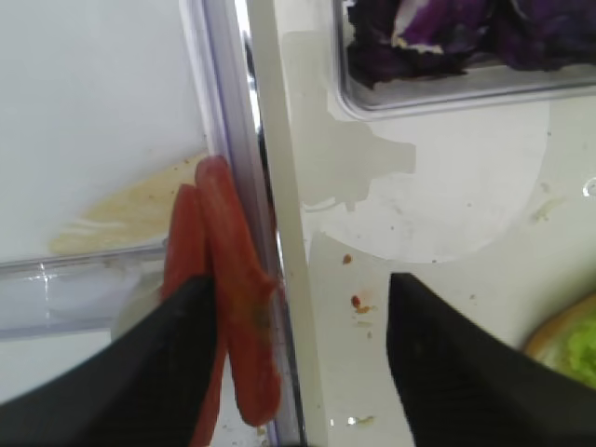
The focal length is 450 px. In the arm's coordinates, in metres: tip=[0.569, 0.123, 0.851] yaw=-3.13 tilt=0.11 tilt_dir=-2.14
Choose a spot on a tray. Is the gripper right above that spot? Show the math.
Tray: pixel (419, 213)
Spot straight below the gripper: (289, 226)
Gap right in the picture ~ 0.052 m
Gap up in the picture ~ 0.005 m
Picture right, in the arm's axes = (cos(yaw), sin(yaw)) = (cos(-3.13), sin(-3.13)) = (-1.000, -0.012)
Picture up, in the arm's axes = (-sin(yaw), cos(yaw)) = (0.012, -1.000)
Move = gap right * picture right + gap up * picture up = 0.052 * (-1.000, -0.012) + 0.005 * (0.012, -1.000) = (-0.052, -0.006) m
Goal = tip + move = (0.569, 0.123) + (-0.052, -0.006) = (0.517, 0.117) m
Length of the move = sqrt((-0.052)**2 + (-0.006)**2) = 0.052 m
Lined up (within 0.02 m)? 0.052 >= 0.02, so no
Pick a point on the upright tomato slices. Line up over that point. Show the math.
Upright tomato slices: pixel (237, 307)
Spot straight below the gripper: (289, 226)
Gap right in the picture ~ -0.018 m
Gap up in the picture ~ -0.009 m
Picture right, in the arm's axes = (cos(yaw), sin(yaw)) = (cos(-3.13), sin(-3.13)) = (-1.000, -0.012)
Picture up, in the arm's axes = (-sin(yaw), cos(yaw)) = (0.012, -1.000)
Move = gap right * picture right + gap up * picture up = -0.018 * (-1.000, -0.012) + (-0.009) * (0.012, -1.000) = (0.018, 0.009) m
Goal = tip + move = (0.569, 0.123) + (0.018, 0.009) = (0.587, 0.132) m
Length of the move = sqrt(0.018**2 + 0.009**2) = 0.02012 m
Lined up before moving (within 0.02 m)? 0.02012 >= 0.02, so no
